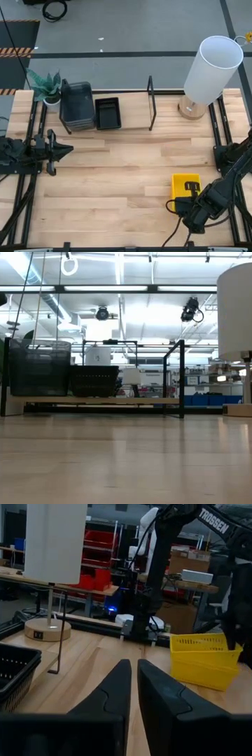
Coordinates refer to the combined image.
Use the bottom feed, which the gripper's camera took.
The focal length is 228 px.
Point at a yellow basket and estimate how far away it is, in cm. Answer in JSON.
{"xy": [206, 656], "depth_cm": 52.2}
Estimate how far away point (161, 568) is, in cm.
70.2
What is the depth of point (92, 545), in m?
3.837
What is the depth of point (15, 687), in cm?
25.4
